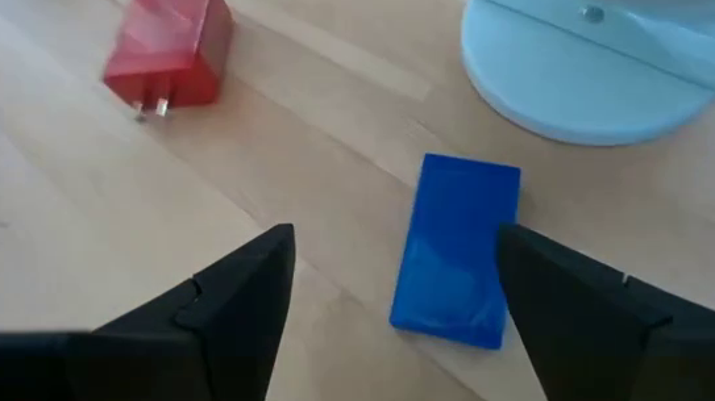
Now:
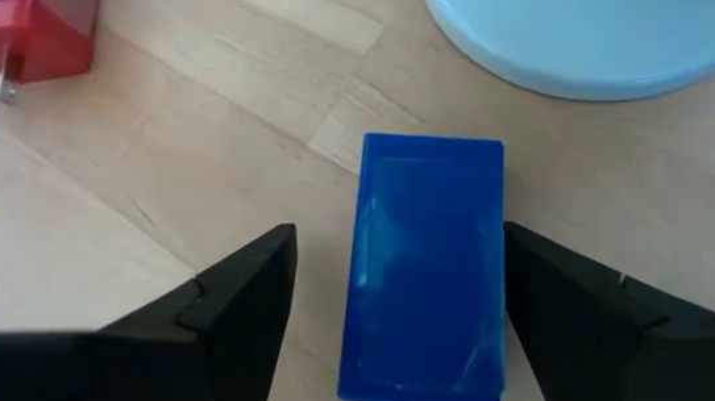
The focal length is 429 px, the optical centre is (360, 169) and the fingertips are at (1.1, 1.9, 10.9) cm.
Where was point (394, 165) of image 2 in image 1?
[440, 176]
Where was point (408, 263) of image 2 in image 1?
[444, 246]
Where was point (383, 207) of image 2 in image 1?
[431, 206]
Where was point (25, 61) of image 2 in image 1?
[177, 92]
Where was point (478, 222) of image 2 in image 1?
[497, 222]
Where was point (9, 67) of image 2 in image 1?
[170, 95]
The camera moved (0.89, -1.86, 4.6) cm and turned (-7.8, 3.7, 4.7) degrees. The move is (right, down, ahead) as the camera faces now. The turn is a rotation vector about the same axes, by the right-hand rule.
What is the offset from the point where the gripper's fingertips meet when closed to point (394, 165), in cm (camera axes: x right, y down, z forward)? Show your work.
Same point in image 1: (440, 176)
Lens distortion: small
With the camera's turn undone = (440, 176) rotated by (7.8, -3.7, -4.7) degrees = (410, 112)
Disparity in y = 112 - 165 = -53 px
Pixels from centre = 112 - 169 = -57 px
Depth = (focal length * move down - pixels from centre * move ahead) / disparity = (429 * (-1.86) - (-57) * 4.6) / (-53) = (-797.94 - (-262.2)) / (-53) = -535.74 / (-53) = 10.1 cm
Right of the camera = (x - centre x) * depth / focal length = (394 - 360) * 10.1 / 429 = 0.8 cm
Down from the camera = (y - centre y) * depth / focal length = (165 - 169) * 10.1 / 429 = -0.1 cm
From the fingertips = (right, down, depth) - fingertips = (0.8, -0.1, 10.1) - (1.1, 1.9, 10.9) = (-0.3, -2.0, -0.8) cm
Between the fingers? no
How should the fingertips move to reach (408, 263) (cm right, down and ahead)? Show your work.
Same point in image 1: (444, 246)
Lens distortion: small
With the camera's turn undone = (444, 246) rotated by (7.8, -3.7, -4.7) degrees = (418, 181)
Disparity in y = 181 - 263 = -82 px
Pixels from centre = 181 - 169 = 12 px
Depth = (focal length * move down - pixels from centre * move ahead) / disparity = (429 * (-1.86) - 12 * 4.6) / (-82) = (-797.94 - 55.2) / (-82) = -853.14 / (-82) = 10.4 cm
Right of the camera = (x - centre x) * depth / focal length = (408 - 360) * 10.4 / 429 = 1.2 cm
Down from the camera = (y - centre y) * depth / focal length = (263 - 169) * 10.4 / 429 = 2.3 cm
From the fingertips = (right, down, depth) - fingertips = (1.2, 2.3, 10.4) - (1.1, 1.9, 10.9) = (0.1, 0.4, -0.5) cm
Between the fingers? yes
